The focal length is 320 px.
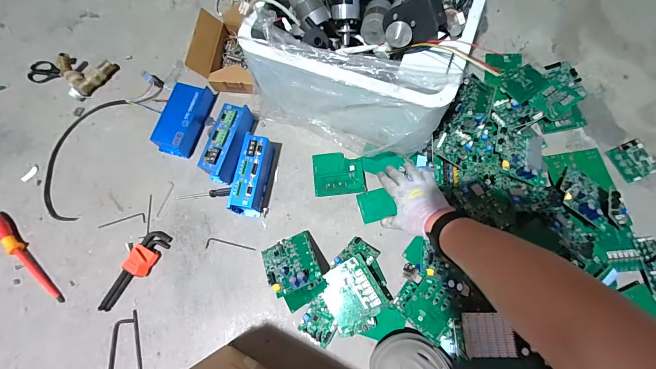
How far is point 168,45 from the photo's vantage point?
0.80 m

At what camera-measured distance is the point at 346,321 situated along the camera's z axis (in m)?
0.59

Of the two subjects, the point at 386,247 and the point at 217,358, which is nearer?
the point at 217,358

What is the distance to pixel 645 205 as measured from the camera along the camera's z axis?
642 mm

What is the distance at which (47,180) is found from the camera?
0.73 m

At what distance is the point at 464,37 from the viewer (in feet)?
1.76

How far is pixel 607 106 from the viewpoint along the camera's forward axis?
0.68 metres

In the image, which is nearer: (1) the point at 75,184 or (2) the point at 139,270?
(2) the point at 139,270

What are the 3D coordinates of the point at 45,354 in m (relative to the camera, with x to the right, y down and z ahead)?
(-0.541, 0.325, 0.638)

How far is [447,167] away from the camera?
64.0 centimetres

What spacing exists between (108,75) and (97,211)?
337 millimetres

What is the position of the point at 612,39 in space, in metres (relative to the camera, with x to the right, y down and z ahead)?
(0.660, -0.338, 0.706)

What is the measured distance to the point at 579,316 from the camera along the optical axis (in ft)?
0.91

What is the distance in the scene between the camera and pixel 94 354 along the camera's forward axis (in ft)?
2.04

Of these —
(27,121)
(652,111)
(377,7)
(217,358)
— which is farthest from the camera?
(27,121)

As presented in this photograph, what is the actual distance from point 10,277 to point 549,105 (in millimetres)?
1172

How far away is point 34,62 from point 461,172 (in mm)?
1058

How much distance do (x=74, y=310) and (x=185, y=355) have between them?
0.25 m

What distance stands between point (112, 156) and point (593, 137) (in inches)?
42.24

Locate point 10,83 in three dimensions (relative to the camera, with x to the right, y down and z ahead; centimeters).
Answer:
(-77.7, -25.0, 79.8)

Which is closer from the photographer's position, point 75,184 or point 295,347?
point 295,347

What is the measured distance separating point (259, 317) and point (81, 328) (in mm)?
347

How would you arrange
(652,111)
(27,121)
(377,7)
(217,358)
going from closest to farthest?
(217,358) < (377,7) < (652,111) < (27,121)
